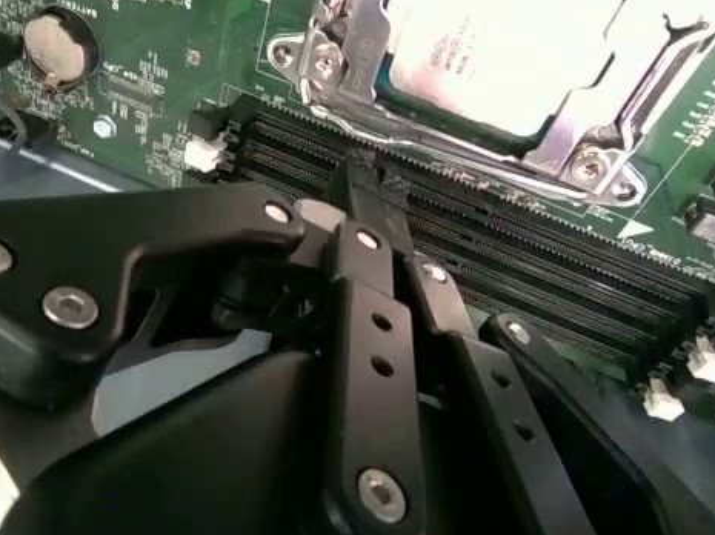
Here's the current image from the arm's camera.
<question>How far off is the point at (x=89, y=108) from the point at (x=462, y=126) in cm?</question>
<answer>11.7 cm.</answer>
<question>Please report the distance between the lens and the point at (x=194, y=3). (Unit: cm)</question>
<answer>15.5 cm.</answer>
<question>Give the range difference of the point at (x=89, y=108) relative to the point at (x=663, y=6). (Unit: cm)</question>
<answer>6.2 cm.</answer>
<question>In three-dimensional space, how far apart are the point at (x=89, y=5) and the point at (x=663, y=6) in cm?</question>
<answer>14.3 cm.</answer>
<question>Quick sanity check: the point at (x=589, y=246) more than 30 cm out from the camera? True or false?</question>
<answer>False.</answer>
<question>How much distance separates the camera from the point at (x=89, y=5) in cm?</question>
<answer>16.3 cm.</answer>
